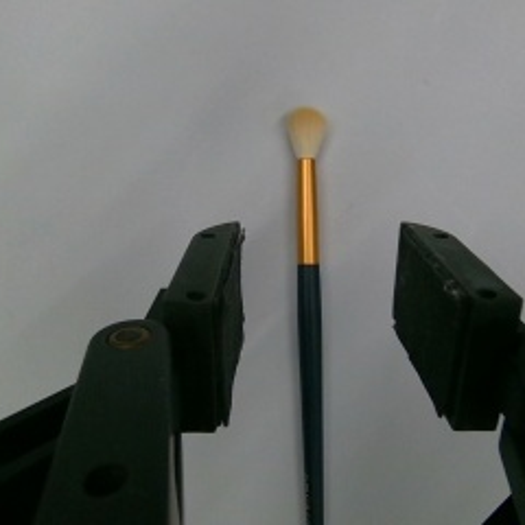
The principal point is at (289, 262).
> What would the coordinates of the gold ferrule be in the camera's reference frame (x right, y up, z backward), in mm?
(6, 33, -158)
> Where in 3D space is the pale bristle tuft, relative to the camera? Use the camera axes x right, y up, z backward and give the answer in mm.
(6, 46, -157)
